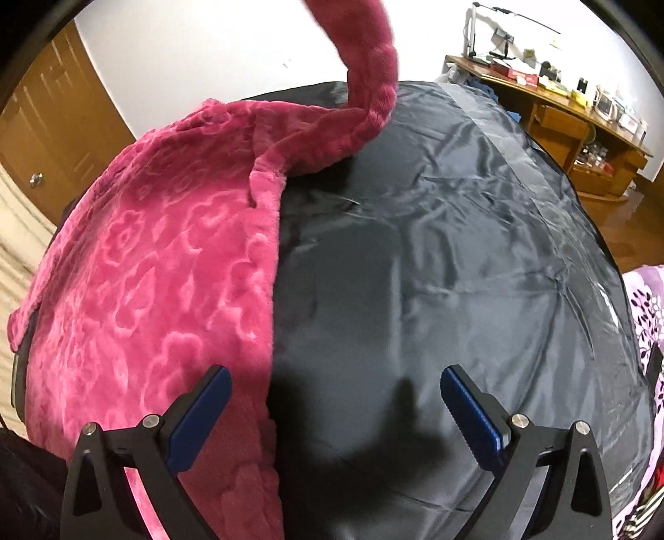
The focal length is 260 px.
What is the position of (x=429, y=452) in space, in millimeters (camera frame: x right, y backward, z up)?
(56, -123, -97)

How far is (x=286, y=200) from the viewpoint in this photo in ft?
0.751

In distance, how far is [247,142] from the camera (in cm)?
27.4

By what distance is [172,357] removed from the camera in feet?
0.511

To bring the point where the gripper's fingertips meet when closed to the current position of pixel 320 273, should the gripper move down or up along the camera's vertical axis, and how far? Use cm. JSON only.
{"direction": "up", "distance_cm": 4.8}

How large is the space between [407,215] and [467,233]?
54mm

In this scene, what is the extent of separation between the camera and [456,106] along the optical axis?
30.0 cm

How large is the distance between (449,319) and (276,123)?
0.980 ft

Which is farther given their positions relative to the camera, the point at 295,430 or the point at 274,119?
the point at 274,119

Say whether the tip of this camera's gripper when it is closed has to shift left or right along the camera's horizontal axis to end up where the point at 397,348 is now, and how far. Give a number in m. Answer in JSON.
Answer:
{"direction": "right", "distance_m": 0.038}

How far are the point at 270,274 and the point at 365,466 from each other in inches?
5.52

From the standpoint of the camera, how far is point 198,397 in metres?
0.081

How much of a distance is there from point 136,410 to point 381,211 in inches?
10.29

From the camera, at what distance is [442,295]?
0.168m

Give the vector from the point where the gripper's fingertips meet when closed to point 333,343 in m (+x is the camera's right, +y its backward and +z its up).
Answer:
(-0.002, -0.034, 0.002)

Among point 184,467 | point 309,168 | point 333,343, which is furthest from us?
point 309,168

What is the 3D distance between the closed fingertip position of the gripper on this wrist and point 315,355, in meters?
0.035

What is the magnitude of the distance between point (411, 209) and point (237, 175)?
184 millimetres

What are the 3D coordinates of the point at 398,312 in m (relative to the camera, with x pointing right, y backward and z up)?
(0.042, -0.167, -0.015)

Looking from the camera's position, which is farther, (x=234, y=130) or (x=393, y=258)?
(x=234, y=130)

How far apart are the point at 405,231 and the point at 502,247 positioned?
0.281 feet

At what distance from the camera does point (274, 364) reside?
0.161 metres

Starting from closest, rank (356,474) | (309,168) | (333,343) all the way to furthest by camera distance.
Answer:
(356,474)
(333,343)
(309,168)

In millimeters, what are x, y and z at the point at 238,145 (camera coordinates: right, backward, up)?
(-124, -274, 184)

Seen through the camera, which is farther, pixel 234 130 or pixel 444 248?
pixel 234 130

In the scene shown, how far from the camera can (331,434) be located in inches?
5.42

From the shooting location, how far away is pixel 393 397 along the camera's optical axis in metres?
0.142
